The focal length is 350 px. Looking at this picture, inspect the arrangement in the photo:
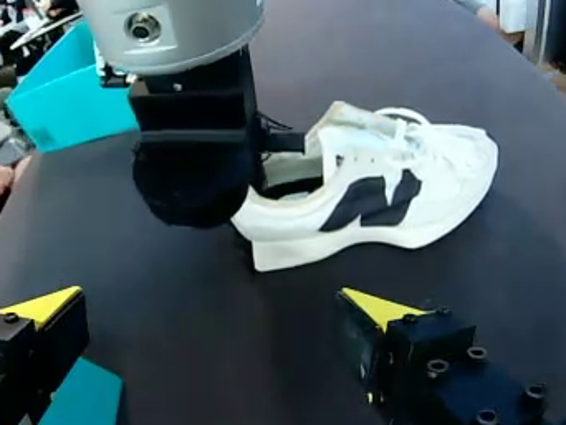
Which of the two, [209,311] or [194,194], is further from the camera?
[209,311]

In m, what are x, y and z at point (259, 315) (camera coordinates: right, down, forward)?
(-0.020, 0.097, 0.320)

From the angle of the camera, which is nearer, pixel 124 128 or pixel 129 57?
pixel 129 57

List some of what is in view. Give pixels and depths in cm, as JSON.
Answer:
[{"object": "white shoe", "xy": [381, 187], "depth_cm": 28.9}]

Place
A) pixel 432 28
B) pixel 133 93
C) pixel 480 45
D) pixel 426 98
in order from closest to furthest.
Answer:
pixel 133 93 → pixel 426 98 → pixel 480 45 → pixel 432 28

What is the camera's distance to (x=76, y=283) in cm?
36.6

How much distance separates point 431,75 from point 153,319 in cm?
51.7

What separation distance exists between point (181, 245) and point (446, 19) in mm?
676

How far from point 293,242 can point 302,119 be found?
22.4 cm

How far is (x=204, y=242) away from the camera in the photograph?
382mm

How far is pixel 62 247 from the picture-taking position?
1.336 feet

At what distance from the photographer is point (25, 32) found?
79.87 inches

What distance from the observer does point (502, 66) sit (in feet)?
1.56

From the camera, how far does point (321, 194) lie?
28.3 cm

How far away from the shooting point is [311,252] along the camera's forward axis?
33.0cm

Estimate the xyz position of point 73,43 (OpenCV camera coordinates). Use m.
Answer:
(-0.505, -0.410, 0.674)

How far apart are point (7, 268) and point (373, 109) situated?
58.2 cm

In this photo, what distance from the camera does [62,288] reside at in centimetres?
36.5
